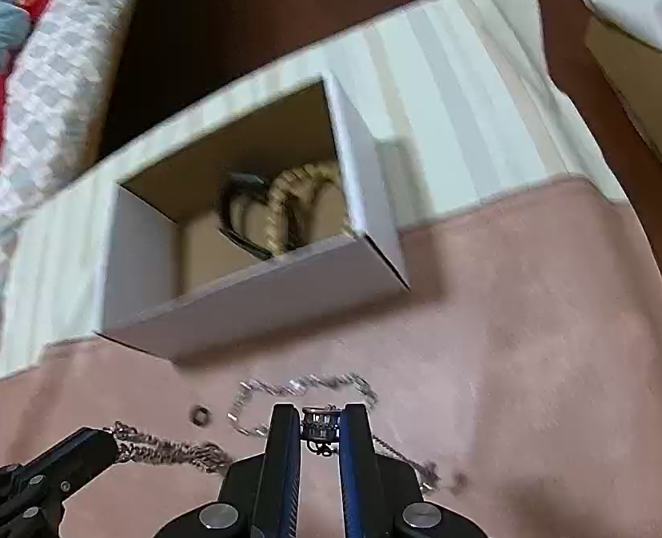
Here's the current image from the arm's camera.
<question>Relative to the camera, is the point at (659, 205) farther off than the point at (264, 38)?</question>
<answer>No.</answer>
<question>Relative to the camera, is the point at (14, 375) farther off than the point at (61, 143)?</question>
<answer>No.</answer>
<question>Relative to the camera, is the point at (127, 341) farther off than the point at (133, 135)?</question>
<answer>No.</answer>
<question>Compute the depth of the point at (488, 201) in camera coordinates. (in cm) Use a full sentence.</question>
<answer>Measured from the camera, the point at (488, 201) is 28.0 centimetres away.</answer>
<question>How far is the point at (61, 143) to the point at (14, 375), in cm? Use a full sentence.</question>
<answer>The direct distance between the point at (61, 143) and the point at (14, 375) works out to 35.3 centimetres.</answer>
<question>Measure the straight-line distance from the point at (264, 38) to the point at (127, 341). (in cm) Use a full sentence.</question>
<answer>The distance of the point at (264, 38) from the point at (127, 341) is about 118.9 centimetres.</answer>
